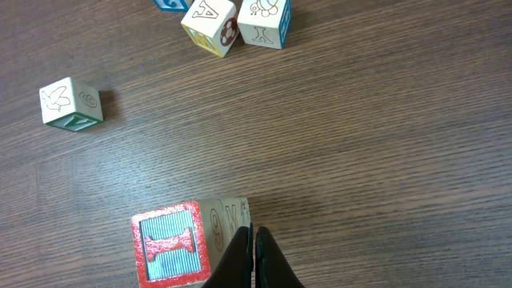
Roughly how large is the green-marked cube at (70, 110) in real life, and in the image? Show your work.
Physical size ≈ 4.3 cm
Edge pixels: (66, 78), (74, 130)
Size in the image = sqrt((74 - 66)^2 + (130 - 78)^2) = 53 px
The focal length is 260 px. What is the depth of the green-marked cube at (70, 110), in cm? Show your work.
Depth = focal length * physical size / size in the image = 260 * 4.3 / 53 = 21.1 cm
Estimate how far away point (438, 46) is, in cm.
18.3
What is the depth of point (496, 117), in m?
0.168
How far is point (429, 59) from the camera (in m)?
0.182
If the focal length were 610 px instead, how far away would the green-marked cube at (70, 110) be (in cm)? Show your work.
Depth = focal length * physical size / size in the image = 610 * 4.3 / 53 = 49.5 cm
